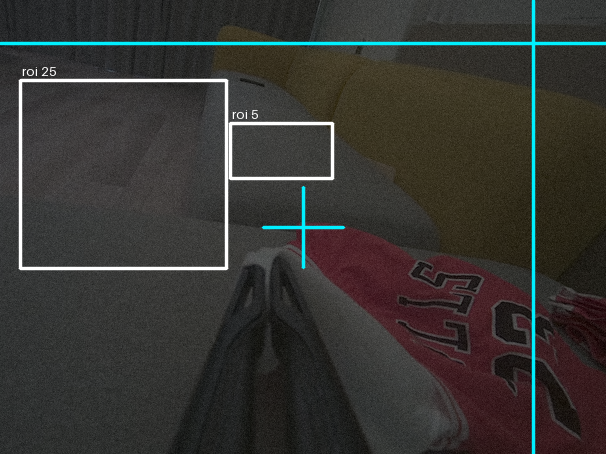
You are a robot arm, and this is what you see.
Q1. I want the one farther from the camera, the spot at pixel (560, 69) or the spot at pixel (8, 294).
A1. The spot at pixel (560, 69)

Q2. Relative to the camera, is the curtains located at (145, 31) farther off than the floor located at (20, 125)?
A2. Yes

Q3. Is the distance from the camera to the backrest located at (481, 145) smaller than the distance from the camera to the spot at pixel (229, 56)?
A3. Yes

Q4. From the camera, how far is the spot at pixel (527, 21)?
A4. 137 cm

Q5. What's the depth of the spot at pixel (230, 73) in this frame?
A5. 215 cm

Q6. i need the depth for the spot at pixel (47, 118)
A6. 143 cm

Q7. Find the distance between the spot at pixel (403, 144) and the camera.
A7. 104 cm

